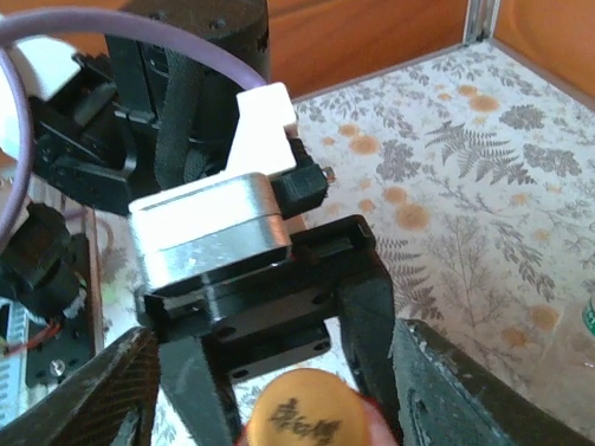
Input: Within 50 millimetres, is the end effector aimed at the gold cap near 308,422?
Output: Yes
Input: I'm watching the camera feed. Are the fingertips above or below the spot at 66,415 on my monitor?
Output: The fingertips appear above the spot at 66,415 in the picture.
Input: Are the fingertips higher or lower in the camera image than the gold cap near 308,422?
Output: The fingertips are higher in the camera image.
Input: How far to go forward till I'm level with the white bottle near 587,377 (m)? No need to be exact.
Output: Around 0.17 metres forward.
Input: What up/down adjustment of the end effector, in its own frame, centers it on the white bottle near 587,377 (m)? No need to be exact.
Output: You'd move 0.21 metres down.
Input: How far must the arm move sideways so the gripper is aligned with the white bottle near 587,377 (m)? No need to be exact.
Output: 0.24 metres to the right.
